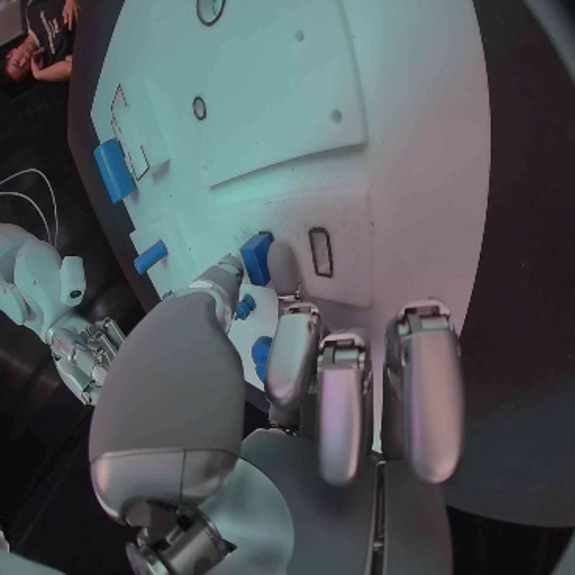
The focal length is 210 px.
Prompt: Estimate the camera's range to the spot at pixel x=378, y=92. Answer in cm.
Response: 7.1 cm, roughly.

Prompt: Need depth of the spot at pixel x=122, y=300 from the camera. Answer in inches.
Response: 34.2 in from the camera.

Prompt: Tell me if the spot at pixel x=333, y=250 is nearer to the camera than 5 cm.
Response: No

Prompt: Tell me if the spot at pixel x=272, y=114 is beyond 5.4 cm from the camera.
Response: Yes

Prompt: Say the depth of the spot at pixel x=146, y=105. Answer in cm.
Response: Looks like 12.3 cm.

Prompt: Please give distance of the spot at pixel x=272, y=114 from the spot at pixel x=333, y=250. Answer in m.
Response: Straight line: 0.064 m.

